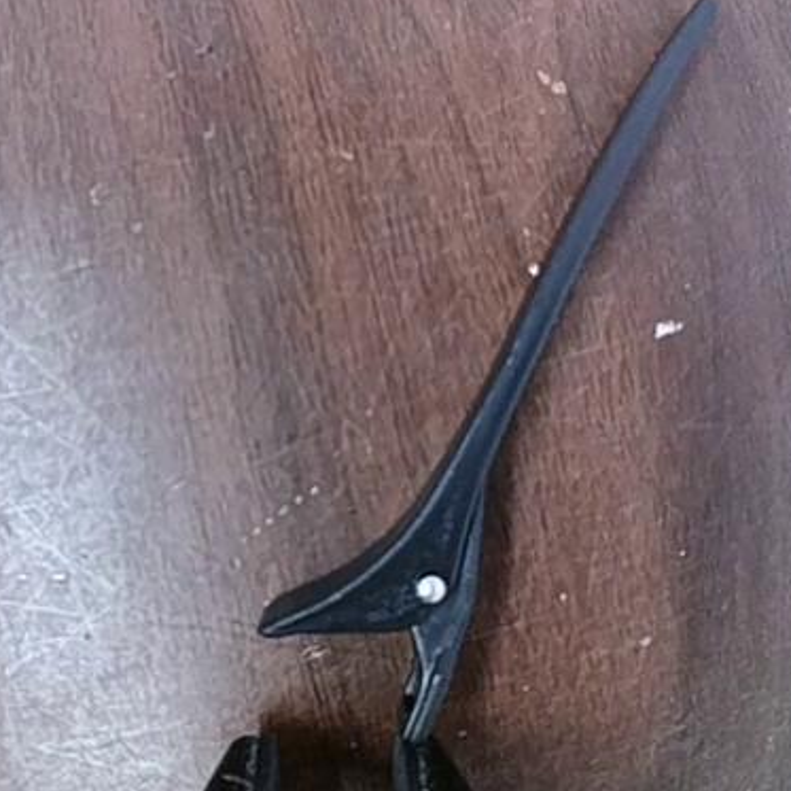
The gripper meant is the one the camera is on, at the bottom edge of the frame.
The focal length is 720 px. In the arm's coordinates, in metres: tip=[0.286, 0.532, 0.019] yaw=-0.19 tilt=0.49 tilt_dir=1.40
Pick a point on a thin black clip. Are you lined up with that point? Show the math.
Thin black clip: pixel (414, 582)
Spot straight below the gripper: (336, 762)
Gap right in the picture ≈ 0.011 m
Gap up in the picture ≈ 0.029 m
Picture right, in the arm's axes = (cos(yaw), sin(yaw)) = (cos(-0.19), sin(-0.19)) = (0.982, -0.189)
Picture up, in the arm's axes = (-sin(yaw), cos(yaw)) = (0.189, 0.982)
Move = gap right × picture right + gap up × picture up = 0.011 × (0.982, -0.189) + 0.029 × (0.189, 0.982) = (0.016, 0.026) m
New position = tip + move = (0.286, 0.532) + (0.016, 0.026) = (0.302, 0.558) m
Distance to move = √(0.016² + 0.026²) = 0.031 m
Lined up (within 0.02 m)? 0.031 ≥ 0.02, so no
